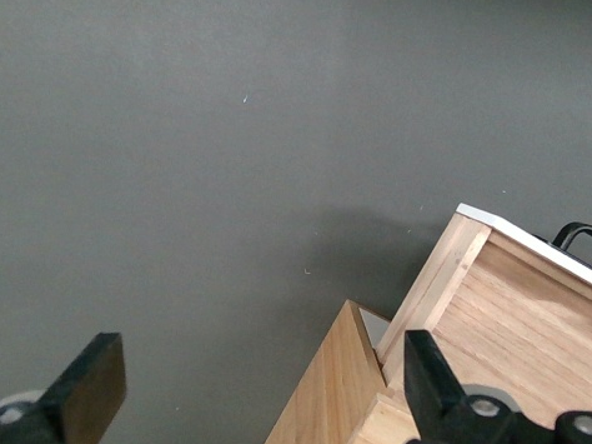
Which way is the black handle near (571, 230) from the fingertips, left or right, and how far (cm)? Reply in plain English. 23.3 cm to the right to line up with the black handle near (571, 230).
Would the hand remain short of the black handle near (571, 230) following a 30 cm forward move along its axis? No
